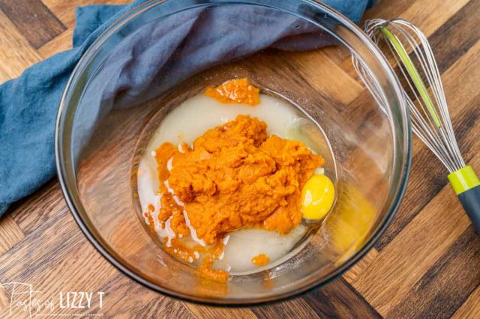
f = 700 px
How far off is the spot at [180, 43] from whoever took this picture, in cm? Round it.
63 centimetres
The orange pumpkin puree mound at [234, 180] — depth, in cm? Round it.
59 centimetres
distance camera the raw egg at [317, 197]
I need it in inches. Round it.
24 inches
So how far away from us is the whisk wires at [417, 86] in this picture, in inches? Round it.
26 inches
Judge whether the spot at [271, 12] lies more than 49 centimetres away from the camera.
yep
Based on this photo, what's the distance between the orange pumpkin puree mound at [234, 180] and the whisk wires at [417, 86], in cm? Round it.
20 centimetres
